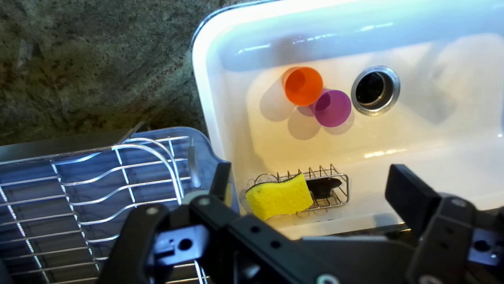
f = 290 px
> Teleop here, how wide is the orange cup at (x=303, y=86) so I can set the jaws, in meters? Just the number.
0.077
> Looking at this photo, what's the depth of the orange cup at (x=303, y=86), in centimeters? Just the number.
58.9
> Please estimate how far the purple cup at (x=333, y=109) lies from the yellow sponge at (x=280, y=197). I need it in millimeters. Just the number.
220
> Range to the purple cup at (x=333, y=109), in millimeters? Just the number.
612
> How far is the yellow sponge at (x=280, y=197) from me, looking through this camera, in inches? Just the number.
21.5
